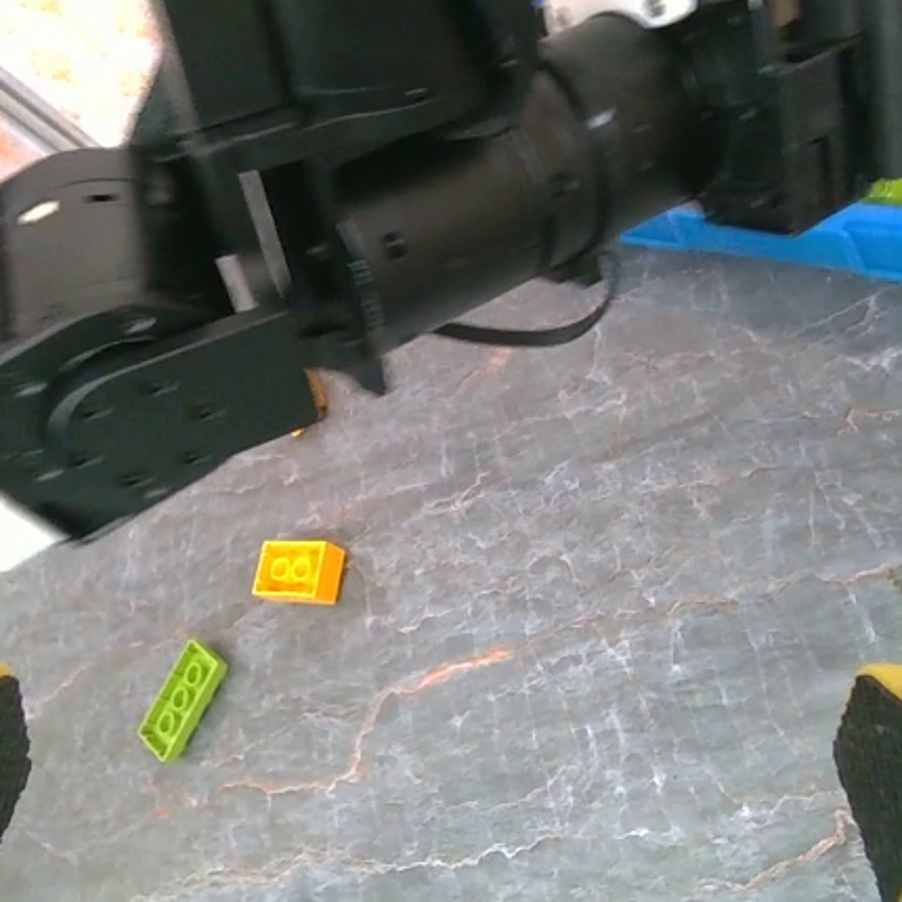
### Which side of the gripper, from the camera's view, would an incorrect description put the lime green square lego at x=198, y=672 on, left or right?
right

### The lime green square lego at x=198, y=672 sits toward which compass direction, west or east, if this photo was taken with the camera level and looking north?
west

